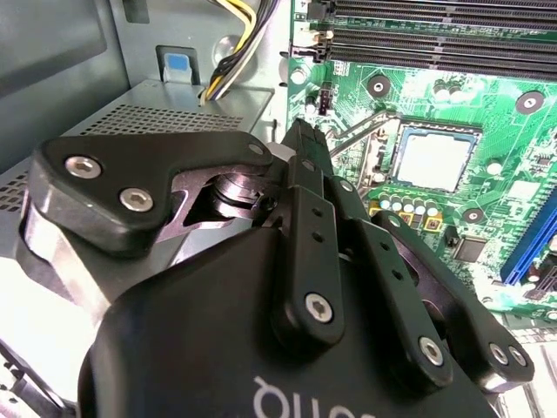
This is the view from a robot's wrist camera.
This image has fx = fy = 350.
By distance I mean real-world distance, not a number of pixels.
Tell me the distance between point (422, 369) and point (324, 86). Roughly is fine. Write numbers in words. -> one hundred fifty-two millimetres
Report the depth value at point (467, 237). Roughly is fine. Write numbers in words. -> two hundred thirty millimetres
For point (324, 86) and point (495, 330), which is farther from the camera? -> point (324, 86)
Judge whether point (422, 369) lies more than 110 millimetres away from the camera. -> no
Distance to point (447, 193) exceeds distance to point (469, 111) by how much? Roughly is fine. Write numbers in words. -> thirty-three millimetres
Find the distance between point (484, 377) and the camera. Roughly is fine. Write numbers in words. -> eighty-six millimetres
If you measured straight from point (467, 237) to point (495, 330) with a ruler, what would you get? Roughly is fine. Write numbers in words. -> one hundred forty-seven millimetres
